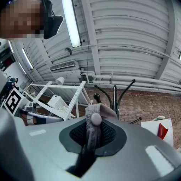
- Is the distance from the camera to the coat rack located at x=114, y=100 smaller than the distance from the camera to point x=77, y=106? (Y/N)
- Y
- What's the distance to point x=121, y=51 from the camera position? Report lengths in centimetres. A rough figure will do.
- Roughly 98 centimetres from the viewpoint.
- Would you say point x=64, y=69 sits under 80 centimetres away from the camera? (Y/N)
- N
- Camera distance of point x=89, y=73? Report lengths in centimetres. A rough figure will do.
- I'd estimate 142 centimetres.
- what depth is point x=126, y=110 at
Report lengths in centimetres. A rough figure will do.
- Around 98 centimetres.
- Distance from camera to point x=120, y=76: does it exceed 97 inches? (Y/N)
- N
